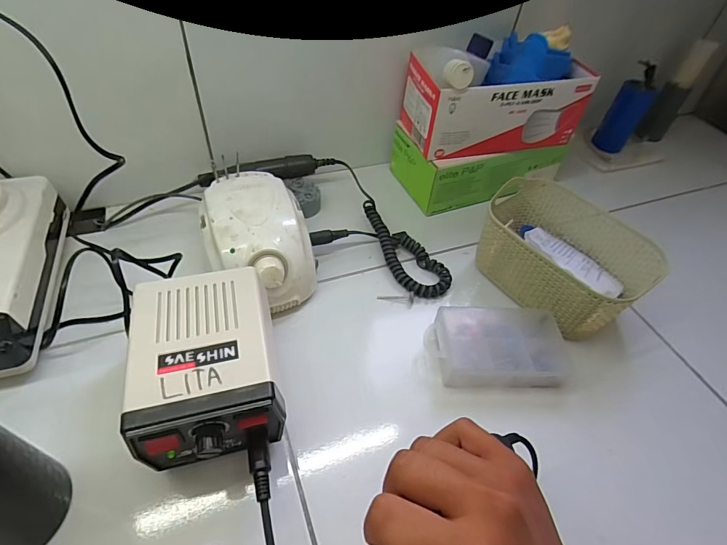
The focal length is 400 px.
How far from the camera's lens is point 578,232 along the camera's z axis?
1.542 feet

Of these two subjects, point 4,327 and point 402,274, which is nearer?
point 4,327

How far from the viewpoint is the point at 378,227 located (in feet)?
1.585

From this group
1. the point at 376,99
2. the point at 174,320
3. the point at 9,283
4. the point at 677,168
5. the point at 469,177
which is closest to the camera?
the point at 174,320

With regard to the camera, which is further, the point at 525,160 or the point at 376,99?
the point at 376,99

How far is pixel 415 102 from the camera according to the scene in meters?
0.475

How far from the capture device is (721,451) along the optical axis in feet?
1.324

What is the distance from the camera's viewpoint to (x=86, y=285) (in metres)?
0.449

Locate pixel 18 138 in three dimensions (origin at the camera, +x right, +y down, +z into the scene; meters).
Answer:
(-0.349, -0.136, 0.408)

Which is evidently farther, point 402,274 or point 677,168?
point 677,168

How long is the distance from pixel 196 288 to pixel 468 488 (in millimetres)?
244

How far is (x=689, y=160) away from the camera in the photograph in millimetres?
681

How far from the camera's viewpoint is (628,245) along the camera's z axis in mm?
432

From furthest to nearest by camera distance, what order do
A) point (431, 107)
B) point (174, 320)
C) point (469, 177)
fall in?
1. point (469, 177)
2. point (431, 107)
3. point (174, 320)

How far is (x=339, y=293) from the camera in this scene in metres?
0.436

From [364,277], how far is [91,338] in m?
0.279

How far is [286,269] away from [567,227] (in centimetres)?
33.0

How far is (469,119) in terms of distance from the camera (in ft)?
1.482

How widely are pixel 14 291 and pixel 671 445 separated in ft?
2.185

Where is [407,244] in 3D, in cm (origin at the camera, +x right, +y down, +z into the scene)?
(5.2, -3.3, 48.0)

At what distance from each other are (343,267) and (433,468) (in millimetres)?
293

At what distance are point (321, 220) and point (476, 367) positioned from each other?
0.872 ft

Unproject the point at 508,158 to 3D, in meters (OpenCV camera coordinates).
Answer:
(0.183, -0.144, 0.513)
